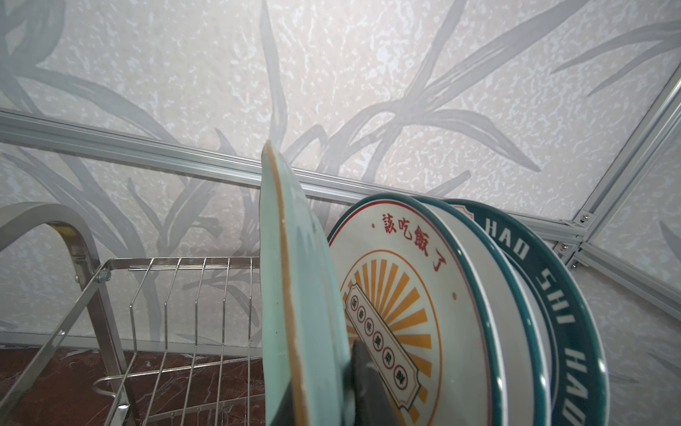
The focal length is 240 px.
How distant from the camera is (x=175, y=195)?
0.394 metres

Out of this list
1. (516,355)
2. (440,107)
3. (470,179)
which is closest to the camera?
(516,355)

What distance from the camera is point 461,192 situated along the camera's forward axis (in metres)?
0.444

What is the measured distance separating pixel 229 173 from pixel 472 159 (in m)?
0.404

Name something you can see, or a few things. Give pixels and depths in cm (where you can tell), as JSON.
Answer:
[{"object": "pale teal plate", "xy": [294, 295]}, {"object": "sunburst plate", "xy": [398, 306], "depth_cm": 16.6}]

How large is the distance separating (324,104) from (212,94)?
0.158 meters

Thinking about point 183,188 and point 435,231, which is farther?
point 183,188

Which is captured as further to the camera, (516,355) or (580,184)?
(580,184)

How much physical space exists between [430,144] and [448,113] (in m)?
0.050

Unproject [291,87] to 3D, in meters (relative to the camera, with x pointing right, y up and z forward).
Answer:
(-0.058, 0.172, 0.345)

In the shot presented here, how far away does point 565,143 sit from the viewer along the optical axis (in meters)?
0.418

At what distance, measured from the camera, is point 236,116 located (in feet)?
1.162

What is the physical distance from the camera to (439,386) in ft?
0.408

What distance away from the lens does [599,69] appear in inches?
14.58

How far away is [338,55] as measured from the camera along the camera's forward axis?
1.095 ft

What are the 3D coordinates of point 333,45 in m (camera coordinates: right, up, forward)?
(0.003, 0.217, 0.328)

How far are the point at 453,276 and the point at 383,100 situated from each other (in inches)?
12.24

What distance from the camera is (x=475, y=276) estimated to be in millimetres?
106
